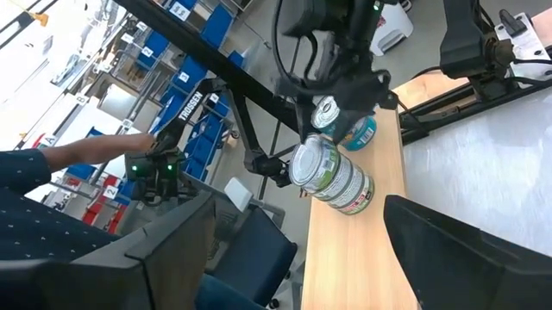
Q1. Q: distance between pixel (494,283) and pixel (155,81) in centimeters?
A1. 379

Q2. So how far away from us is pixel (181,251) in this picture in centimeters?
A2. 7

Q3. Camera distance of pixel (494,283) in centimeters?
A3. 6

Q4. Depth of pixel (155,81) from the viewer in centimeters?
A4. 340

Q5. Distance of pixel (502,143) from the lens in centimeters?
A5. 50

